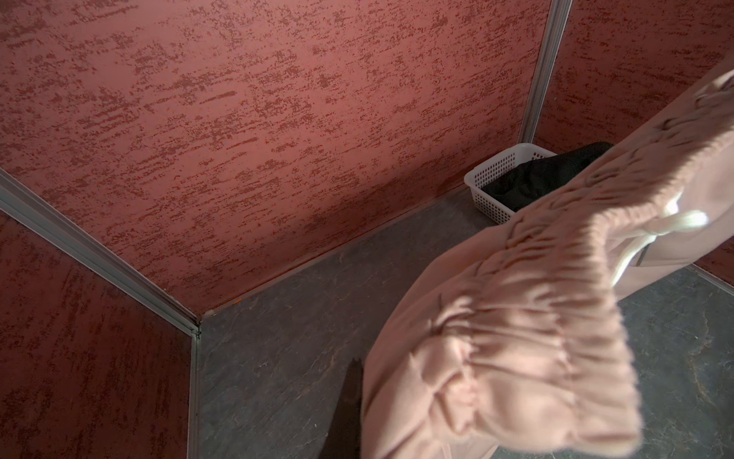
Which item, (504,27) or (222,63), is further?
(504,27)

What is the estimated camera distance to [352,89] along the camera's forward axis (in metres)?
0.564

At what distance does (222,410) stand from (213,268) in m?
0.315

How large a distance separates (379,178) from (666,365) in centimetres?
69.1

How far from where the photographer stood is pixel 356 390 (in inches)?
3.06

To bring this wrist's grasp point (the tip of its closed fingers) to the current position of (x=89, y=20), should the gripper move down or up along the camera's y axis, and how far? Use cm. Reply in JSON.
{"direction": "up", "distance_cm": 32.2}

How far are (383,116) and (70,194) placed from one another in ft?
2.089

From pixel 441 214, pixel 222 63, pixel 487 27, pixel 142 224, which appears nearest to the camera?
pixel 222 63

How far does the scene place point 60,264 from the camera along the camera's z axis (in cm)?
47.4

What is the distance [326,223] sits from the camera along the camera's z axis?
76.3cm

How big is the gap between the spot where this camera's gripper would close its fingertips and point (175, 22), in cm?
54.0

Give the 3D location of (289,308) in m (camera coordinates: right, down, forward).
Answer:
(-0.204, 0.207, 0.705)

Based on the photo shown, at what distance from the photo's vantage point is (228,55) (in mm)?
442

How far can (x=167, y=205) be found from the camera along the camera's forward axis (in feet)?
1.799

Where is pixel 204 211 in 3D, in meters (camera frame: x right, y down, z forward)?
(-0.365, -0.035, 0.589)

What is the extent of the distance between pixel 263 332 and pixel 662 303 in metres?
0.912

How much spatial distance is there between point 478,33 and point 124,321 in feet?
3.302

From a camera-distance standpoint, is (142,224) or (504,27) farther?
(504,27)

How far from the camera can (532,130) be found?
2.852 feet

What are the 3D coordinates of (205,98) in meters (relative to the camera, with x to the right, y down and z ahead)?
(-0.287, -0.217, 0.466)

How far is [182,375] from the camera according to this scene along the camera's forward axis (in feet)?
2.145

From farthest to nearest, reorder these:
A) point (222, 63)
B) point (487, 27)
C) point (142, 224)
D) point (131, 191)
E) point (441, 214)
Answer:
point (441, 214) > point (487, 27) > point (142, 224) > point (131, 191) > point (222, 63)

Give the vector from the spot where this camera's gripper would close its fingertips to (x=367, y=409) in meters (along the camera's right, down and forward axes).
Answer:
(0.002, -0.004, -0.023)

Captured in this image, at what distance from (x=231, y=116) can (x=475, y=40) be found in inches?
22.97

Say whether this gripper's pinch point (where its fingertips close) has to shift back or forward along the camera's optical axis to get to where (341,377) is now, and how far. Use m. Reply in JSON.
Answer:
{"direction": "forward", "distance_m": 0.473}

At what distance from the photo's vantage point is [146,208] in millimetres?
535

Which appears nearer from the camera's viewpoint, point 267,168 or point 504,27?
point 267,168
